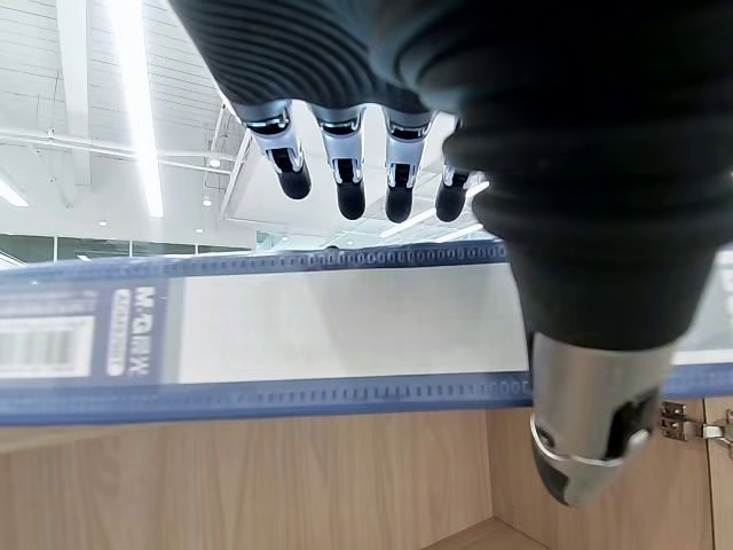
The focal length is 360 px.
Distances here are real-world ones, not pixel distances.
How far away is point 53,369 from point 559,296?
0.508 ft

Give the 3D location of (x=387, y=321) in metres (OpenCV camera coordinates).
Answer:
(0.004, 0.007, 0.100)

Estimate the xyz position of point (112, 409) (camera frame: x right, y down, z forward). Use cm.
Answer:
(-7.1, 3.1, 9.8)

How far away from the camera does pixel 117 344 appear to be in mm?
131

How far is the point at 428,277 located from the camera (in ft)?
0.337

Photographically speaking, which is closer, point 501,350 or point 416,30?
point 416,30

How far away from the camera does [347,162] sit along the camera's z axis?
0.465 feet

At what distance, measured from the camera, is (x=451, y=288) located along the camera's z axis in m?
0.101

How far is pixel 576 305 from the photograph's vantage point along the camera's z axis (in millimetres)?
60

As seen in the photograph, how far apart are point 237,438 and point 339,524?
0.452 ft

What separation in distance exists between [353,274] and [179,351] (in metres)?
0.053

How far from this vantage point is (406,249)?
0.105 metres

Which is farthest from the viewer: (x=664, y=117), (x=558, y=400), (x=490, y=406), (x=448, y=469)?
(x=448, y=469)

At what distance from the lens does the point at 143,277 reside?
135 mm

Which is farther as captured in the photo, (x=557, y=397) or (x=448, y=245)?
(x=448, y=245)

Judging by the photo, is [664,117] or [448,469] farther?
[448,469]

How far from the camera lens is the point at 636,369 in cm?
6.1

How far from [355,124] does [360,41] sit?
46 mm

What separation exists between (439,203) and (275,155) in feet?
0.222

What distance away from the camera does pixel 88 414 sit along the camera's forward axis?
9.7cm

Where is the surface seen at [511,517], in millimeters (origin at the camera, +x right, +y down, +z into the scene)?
(156, 252, 409)

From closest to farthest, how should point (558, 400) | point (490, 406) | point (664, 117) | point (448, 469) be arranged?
1. point (664, 117)
2. point (558, 400)
3. point (490, 406)
4. point (448, 469)

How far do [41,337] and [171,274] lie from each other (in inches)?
2.63
